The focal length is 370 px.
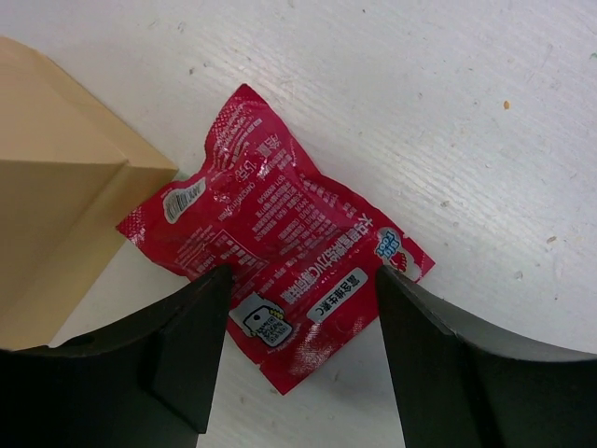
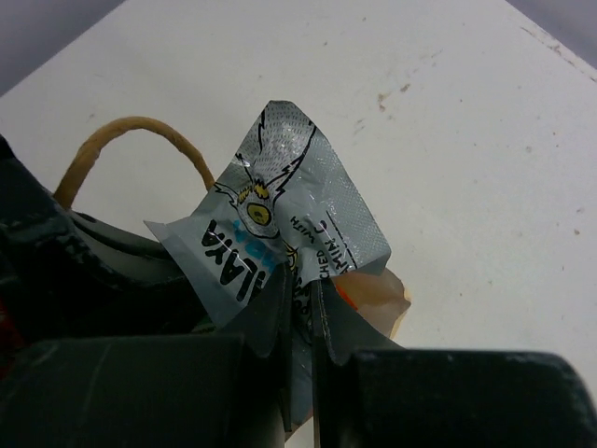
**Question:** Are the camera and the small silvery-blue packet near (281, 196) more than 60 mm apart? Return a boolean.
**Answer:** true

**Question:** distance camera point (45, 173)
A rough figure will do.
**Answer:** about 366 mm

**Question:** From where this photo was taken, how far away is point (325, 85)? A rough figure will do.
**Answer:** about 420 mm

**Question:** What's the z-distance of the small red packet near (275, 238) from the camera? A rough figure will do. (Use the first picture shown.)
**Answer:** about 141 mm

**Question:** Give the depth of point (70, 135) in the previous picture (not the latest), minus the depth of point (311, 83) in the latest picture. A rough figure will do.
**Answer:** -308 mm

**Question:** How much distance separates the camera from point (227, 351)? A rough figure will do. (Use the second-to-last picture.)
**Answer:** about 167 mm

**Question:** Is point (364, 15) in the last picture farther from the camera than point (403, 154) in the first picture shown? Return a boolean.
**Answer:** true

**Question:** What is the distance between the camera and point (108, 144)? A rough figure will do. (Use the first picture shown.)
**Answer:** about 123 mm

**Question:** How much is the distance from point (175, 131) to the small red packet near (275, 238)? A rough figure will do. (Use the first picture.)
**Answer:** about 66 mm

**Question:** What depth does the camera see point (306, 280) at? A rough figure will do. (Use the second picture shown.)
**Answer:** about 123 mm

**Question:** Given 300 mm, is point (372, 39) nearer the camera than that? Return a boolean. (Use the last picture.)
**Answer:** false

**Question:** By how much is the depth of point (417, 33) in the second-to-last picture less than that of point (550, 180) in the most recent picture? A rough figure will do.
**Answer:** 282 mm

